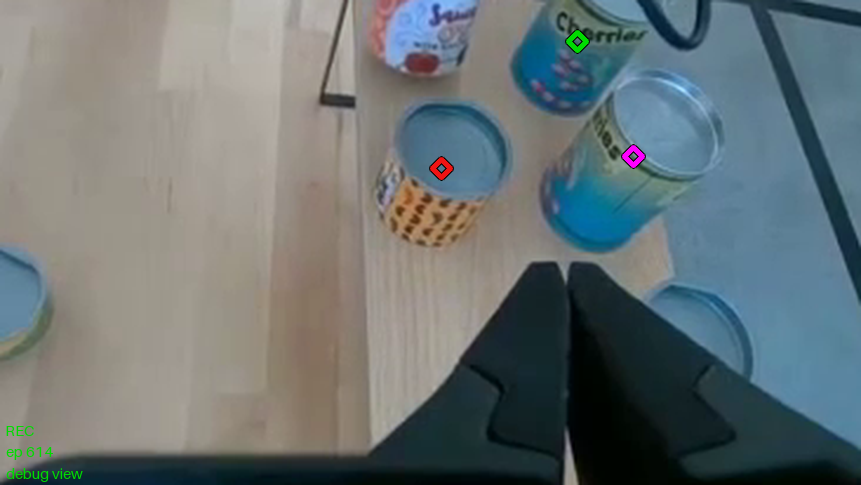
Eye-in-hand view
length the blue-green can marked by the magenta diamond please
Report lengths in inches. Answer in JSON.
{"result_in": 4.6}
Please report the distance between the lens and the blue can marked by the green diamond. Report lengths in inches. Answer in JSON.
{"result_in": 18.2}
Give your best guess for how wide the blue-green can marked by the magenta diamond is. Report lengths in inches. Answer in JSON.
{"result_in": 2.5}
